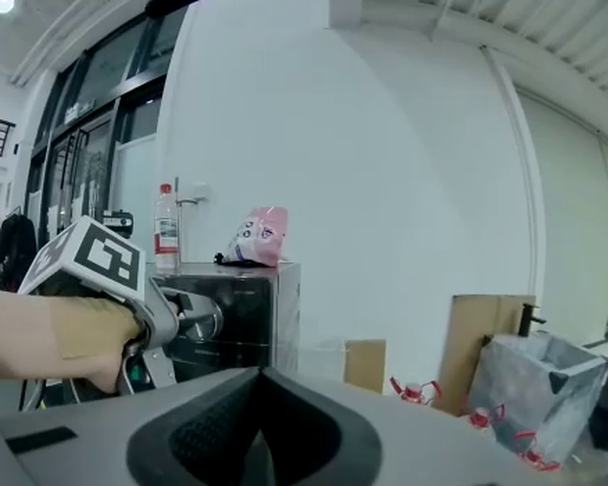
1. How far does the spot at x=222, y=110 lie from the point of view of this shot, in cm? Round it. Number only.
110
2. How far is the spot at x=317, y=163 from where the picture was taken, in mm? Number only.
1053
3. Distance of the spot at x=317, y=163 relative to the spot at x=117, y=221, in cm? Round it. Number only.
109
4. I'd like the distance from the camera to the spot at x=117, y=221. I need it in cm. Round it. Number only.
84
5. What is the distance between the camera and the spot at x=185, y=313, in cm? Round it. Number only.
17
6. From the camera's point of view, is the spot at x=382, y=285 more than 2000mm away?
nope
